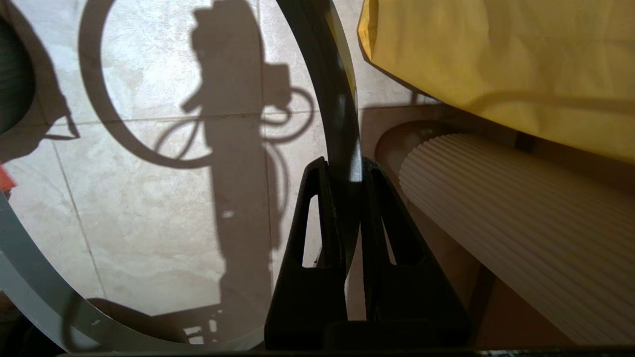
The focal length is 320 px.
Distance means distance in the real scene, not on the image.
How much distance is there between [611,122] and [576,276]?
0.471ft

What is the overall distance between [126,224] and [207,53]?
315mm

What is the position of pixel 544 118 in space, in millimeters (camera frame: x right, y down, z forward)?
(253, -67, 352)

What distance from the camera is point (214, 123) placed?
515 mm

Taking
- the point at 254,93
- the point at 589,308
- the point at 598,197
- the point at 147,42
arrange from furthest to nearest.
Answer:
the point at 254,93, the point at 147,42, the point at 598,197, the point at 589,308

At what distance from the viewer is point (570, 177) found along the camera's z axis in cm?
36.0

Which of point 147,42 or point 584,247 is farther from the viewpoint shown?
point 147,42

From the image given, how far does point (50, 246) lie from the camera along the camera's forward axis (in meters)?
0.514

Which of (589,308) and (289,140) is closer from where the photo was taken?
(589,308)

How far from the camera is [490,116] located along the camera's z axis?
0.415 m

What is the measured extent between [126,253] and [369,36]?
552 millimetres

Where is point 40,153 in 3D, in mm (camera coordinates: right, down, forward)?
(-400, -36, 459)

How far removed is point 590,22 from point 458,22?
0.441 ft

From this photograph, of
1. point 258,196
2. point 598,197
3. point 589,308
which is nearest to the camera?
point 589,308

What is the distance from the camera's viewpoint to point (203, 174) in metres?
0.545

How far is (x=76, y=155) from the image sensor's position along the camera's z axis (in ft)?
1.554

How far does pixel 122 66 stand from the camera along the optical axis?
44.5 cm

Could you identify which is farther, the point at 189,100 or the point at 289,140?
the point at 289,140

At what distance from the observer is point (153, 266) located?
58.3cm

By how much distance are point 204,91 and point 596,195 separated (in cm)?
51.2

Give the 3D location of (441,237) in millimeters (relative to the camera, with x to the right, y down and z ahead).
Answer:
(288, 136, 742)

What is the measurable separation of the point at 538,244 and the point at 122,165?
0.566 m

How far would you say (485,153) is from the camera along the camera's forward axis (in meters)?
0.445
